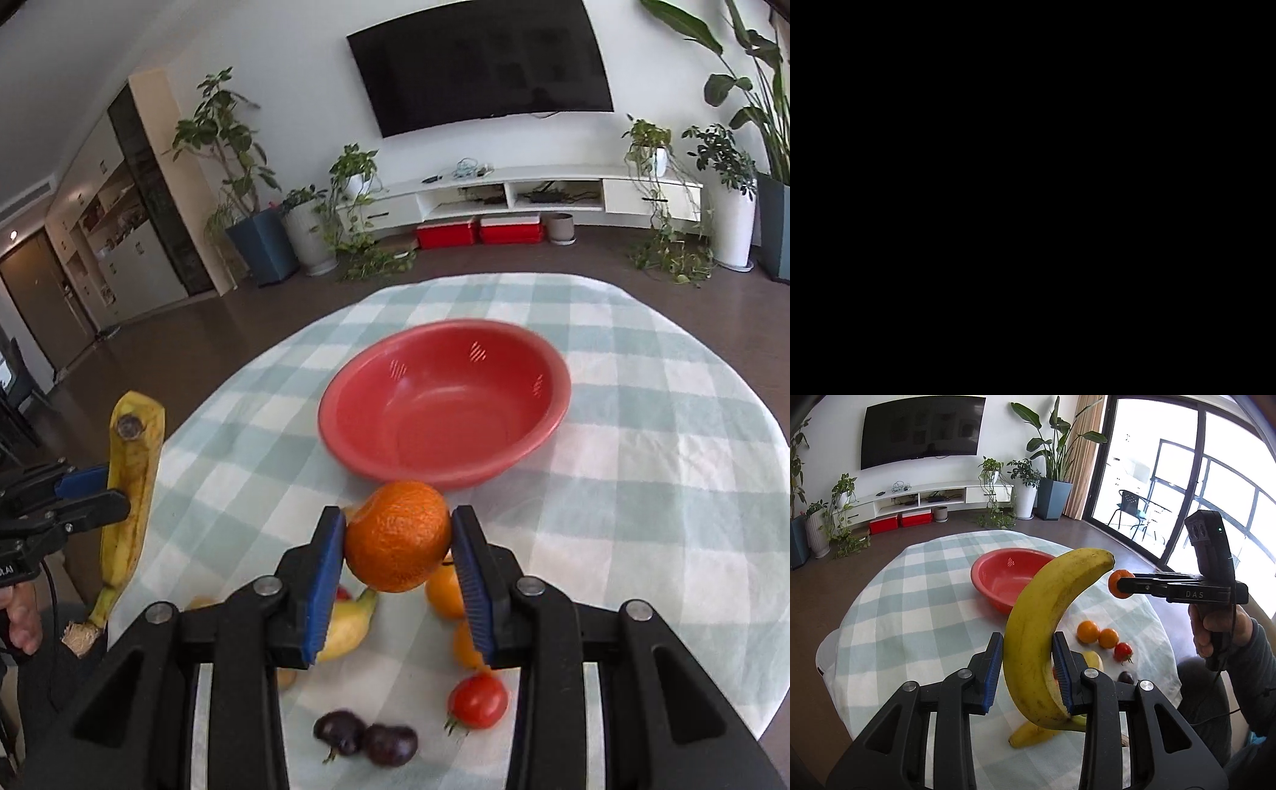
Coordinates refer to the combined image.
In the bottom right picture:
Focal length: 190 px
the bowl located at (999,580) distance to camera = 0.39 meters
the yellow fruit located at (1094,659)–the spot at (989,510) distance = 1.92 meters
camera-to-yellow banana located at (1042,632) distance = 0.10 meters
